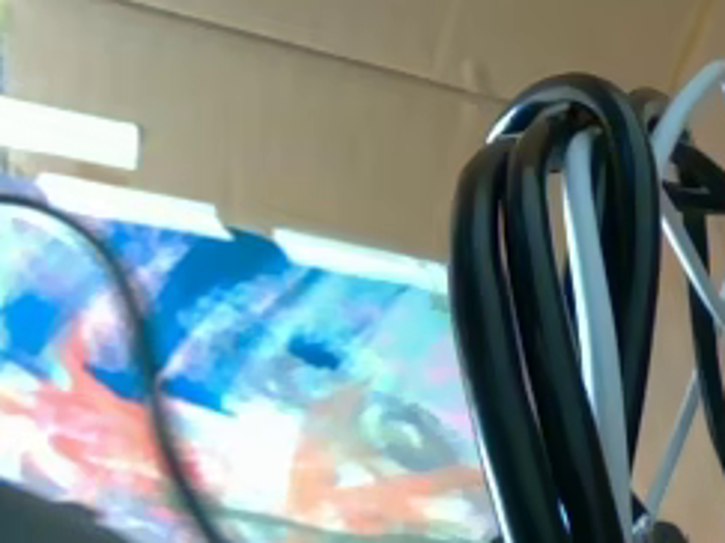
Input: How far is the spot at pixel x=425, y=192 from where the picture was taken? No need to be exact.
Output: 99 cm
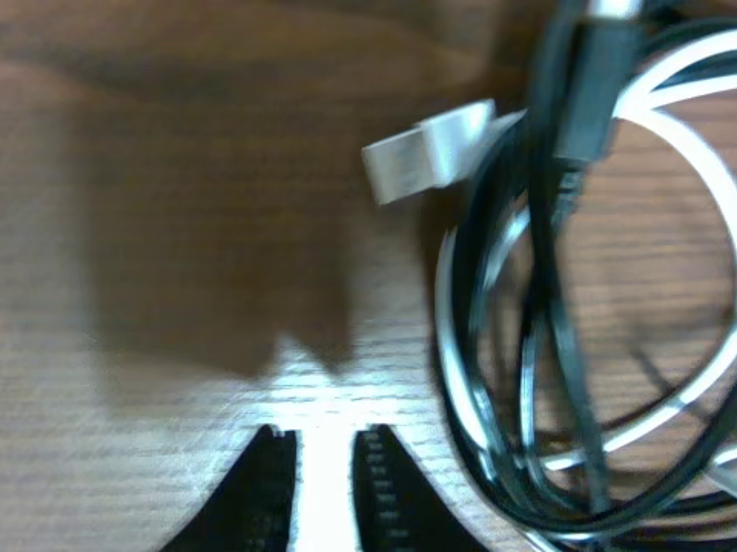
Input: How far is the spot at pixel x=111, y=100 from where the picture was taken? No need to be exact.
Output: 9 cm
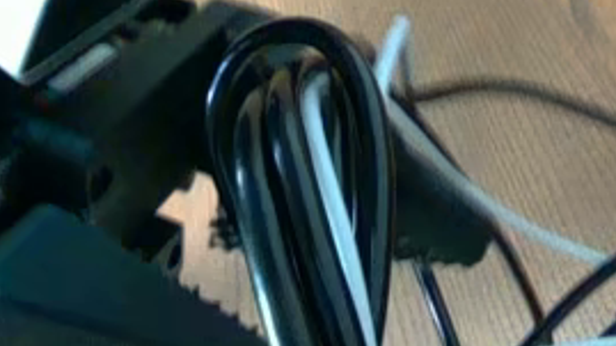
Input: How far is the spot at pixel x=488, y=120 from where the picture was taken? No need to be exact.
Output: 34 cm
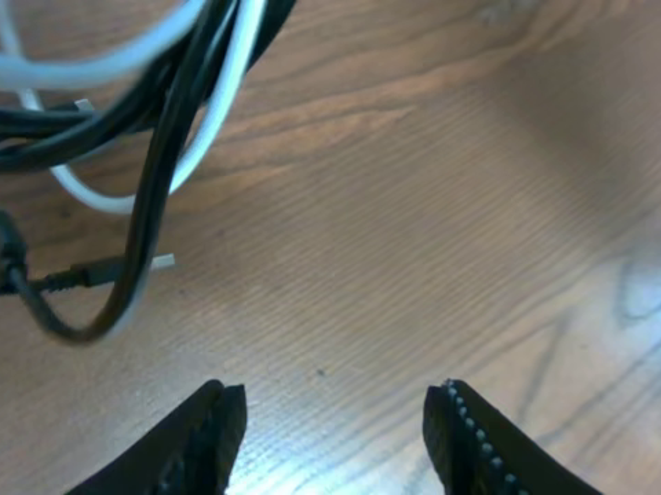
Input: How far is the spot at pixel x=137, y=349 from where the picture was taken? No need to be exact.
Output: 22 cm
